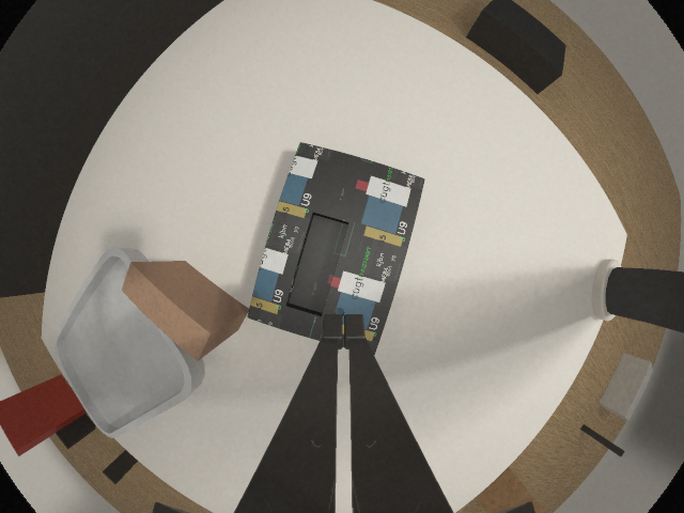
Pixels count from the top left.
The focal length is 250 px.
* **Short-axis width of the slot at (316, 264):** 2.9 centimeters
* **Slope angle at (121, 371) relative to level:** 0°
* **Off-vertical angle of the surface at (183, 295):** 0°
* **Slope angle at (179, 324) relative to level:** 0°
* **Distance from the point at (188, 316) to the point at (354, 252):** 12.5 centimeters
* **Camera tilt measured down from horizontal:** 89°
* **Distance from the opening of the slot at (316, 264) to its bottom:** 1.2 centimeters
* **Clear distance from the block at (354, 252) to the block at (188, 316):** 0.5 centimeters
